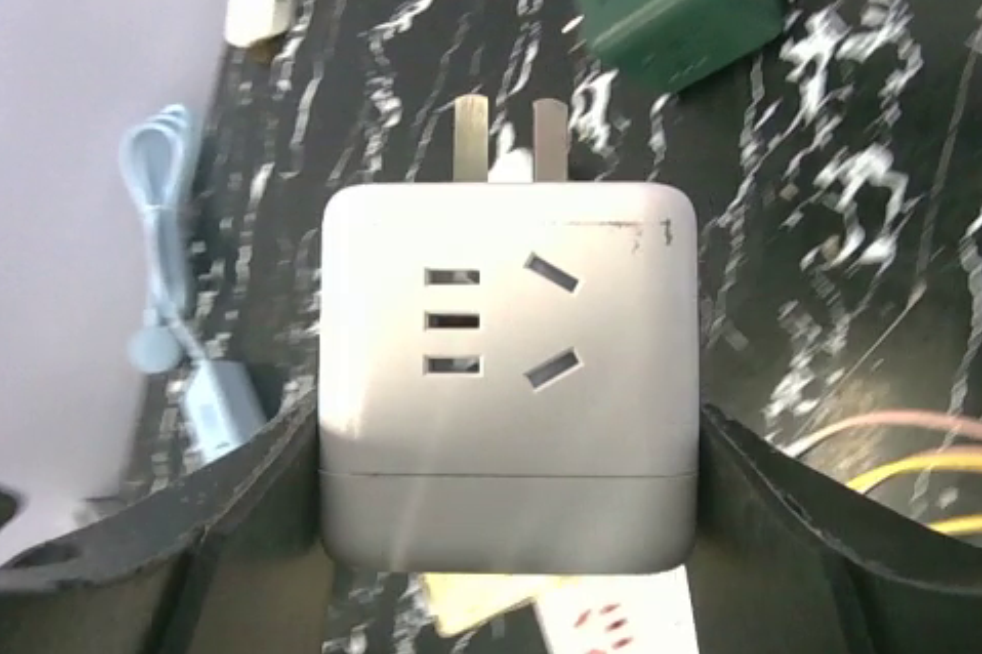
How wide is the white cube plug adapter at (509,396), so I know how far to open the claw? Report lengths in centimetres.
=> Around 6 cm across.
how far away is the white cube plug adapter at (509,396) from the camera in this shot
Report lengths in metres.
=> Depth: 0.11 m.
